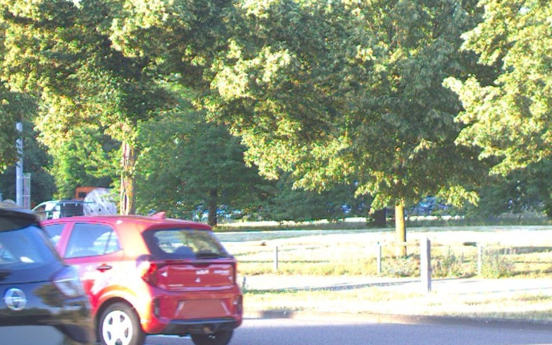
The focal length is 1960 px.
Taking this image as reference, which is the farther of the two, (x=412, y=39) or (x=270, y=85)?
(x=412, y=39)

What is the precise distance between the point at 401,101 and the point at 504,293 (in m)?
7.67

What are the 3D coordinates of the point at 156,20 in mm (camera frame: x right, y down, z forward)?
(-1903, -2405, 31400)

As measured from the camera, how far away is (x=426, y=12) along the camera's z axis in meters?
38.2

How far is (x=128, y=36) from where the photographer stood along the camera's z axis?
104ft

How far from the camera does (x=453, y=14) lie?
138 feet

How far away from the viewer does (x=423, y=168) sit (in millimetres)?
39145

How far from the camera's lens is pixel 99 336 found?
9.61m

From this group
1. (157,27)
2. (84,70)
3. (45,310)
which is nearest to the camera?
(45,310)

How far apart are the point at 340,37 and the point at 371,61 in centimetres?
69

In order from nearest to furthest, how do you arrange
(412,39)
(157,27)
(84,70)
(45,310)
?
(45,310) → (157,27) → (84,70) → (412,39)

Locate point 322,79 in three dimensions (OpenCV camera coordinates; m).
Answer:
(0.80, -1.61, 34.19)

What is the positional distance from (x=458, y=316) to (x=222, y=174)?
169 ft

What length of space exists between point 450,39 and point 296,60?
7.99 metres

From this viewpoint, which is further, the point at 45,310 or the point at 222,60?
the point at 222,60

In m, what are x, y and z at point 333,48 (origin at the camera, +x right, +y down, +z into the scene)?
(0.98, -2.10, 33.48)

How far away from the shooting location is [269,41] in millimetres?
32499

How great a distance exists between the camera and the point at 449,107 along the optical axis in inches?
1492

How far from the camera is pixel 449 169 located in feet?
134

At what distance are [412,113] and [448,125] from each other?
838 mm

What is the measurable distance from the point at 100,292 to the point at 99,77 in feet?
84.0

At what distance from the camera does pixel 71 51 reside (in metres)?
32.9
